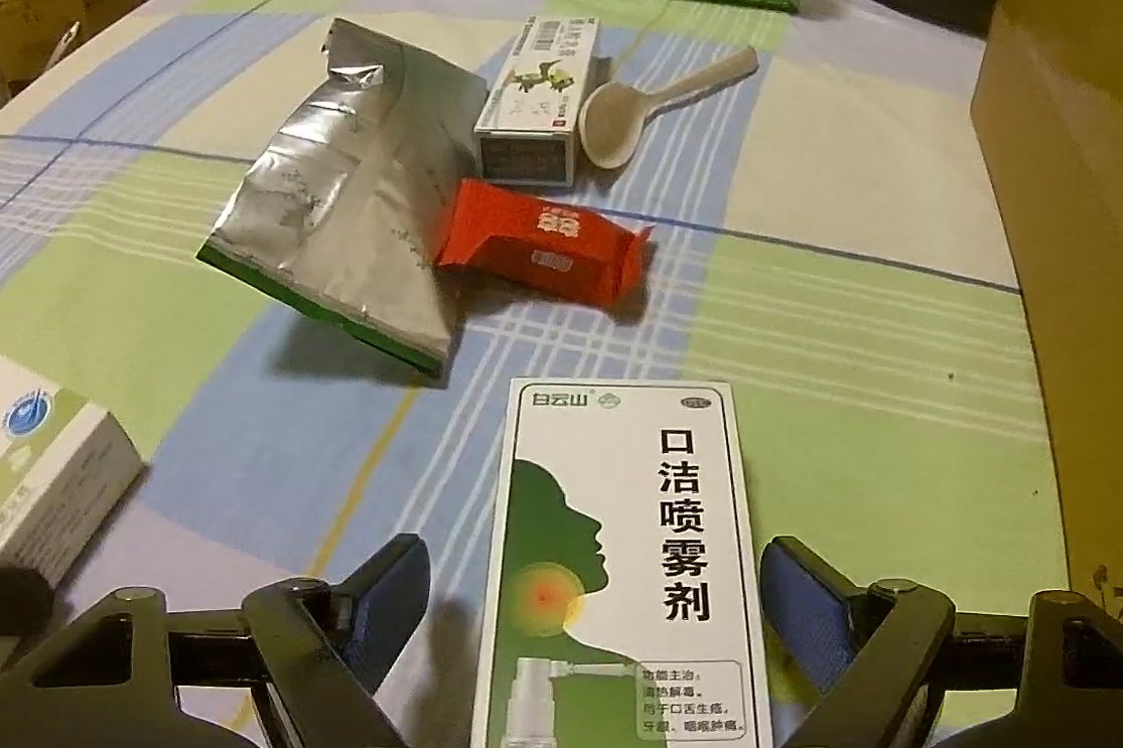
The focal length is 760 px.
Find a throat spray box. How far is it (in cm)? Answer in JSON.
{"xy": [624, 568], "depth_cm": 13.4}
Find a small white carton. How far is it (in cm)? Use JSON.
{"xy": [540, 102], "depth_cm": 29.5}
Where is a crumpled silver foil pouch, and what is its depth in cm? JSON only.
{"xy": [355, 205], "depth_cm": 22.6}
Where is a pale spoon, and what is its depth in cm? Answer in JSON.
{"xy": [647, 105], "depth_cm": 33.1}
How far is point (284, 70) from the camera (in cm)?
38.7
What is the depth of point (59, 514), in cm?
16.7
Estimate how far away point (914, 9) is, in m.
0.447
